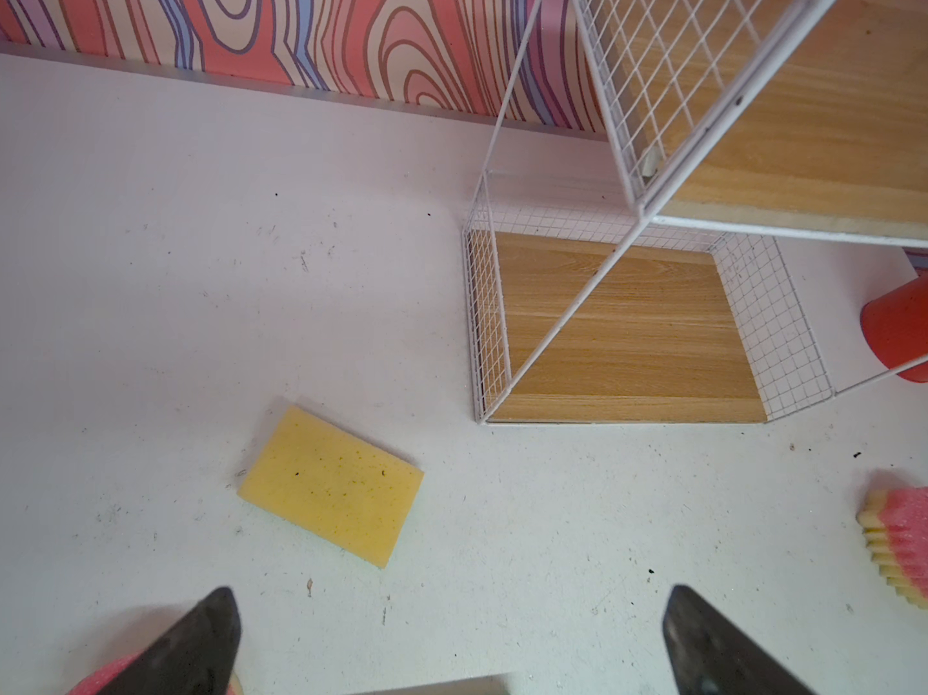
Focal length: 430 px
Is the yellow-faced sponge left or right of the gripper, and by how much?
Best guess: 0.083 meters to the left.
